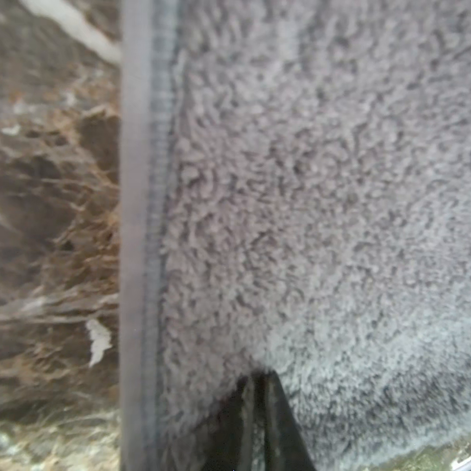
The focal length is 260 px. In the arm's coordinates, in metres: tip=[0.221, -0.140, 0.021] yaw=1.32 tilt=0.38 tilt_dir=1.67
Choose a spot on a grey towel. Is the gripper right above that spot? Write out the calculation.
Grey towel: pixel (404, 218)
Spot straight below the gripper: (239, 353)
Error right in the image: about 0.043 m
Error up in the image: about 0.057 m
Image right, in the arm's axes = (cos(yaw), sin(yaw)) = (cos(1.32), sin(1.32)) = (0.248, 0.969)
Image up, in the arm's axes = (-sin(yaw), cos(yaw)) = (-0.969, 0.248)
Move = error right * image right + error up * image up = 0.043 * (0.248, 0.969) + 0.057 * (-0.969, 0.248) = (-0.045, 0.056) m
New position = tip + move = (0.221, -0.140) + (-0.045, 0.056) = (0.176, -0.084) m
Length of the move = sqrt((-0.045)^2 + 0.056^2) = 0.072 m
Lined up (within 0.02 m)? 0.072 >= 0.02, so no
